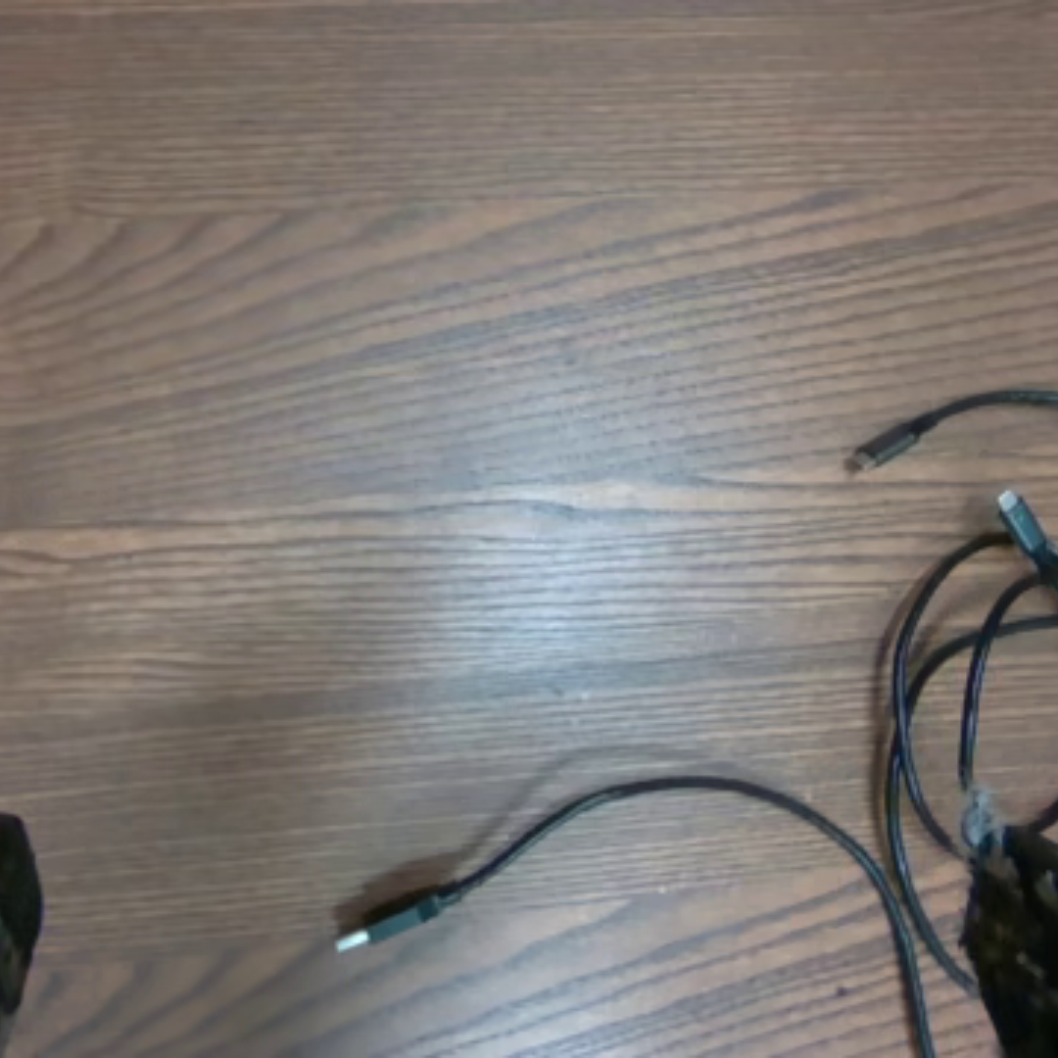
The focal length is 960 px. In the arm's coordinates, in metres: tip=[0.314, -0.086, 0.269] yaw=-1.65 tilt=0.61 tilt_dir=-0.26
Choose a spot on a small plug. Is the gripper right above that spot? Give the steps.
Small plug: at (421, 906)
Spot straight below the gripper: (418, 720)
Offset right in the picture ~ 0.002 m
Offset up in the picture ~ -0.066 m
Picture right, in the arm's axes = (cos(yaw), sin(yaw)) = (cos(-1.65), sin(-1.65)) = (-0.079, -0.997)
Picture up, in the arm's axes = (-sin(yaw), cos(yaw)) = (0.997, -0.079)
Move = offset right * picture right + offset up * picture up = 0.002 * (-0.079, -0.997) + (-0.066) * (0.997, -0.079) = (-0.066, 0.003) m
Goal = tip + move = (0.314, -0.086) + (-0.066, 0.003) = (0.248, -0.083) m
Distance to move = sqrt((-0.066)**2 + 0.003**2) = 0.066 m
Lined up (within 0.02 m)? 0.066 >= 0.02, so no
